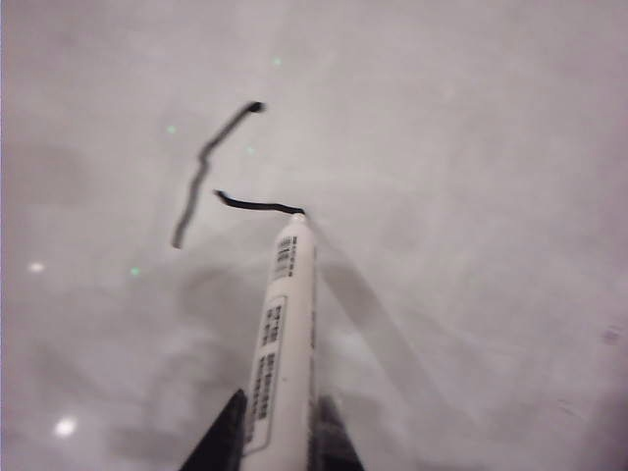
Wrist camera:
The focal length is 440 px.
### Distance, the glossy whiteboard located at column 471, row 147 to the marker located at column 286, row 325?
~0.098 meters

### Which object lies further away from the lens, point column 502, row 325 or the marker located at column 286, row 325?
point column 502, row 325

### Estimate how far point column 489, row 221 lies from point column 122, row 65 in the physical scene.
~0.153 meters

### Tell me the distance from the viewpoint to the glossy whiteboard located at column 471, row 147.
~0.161 meters

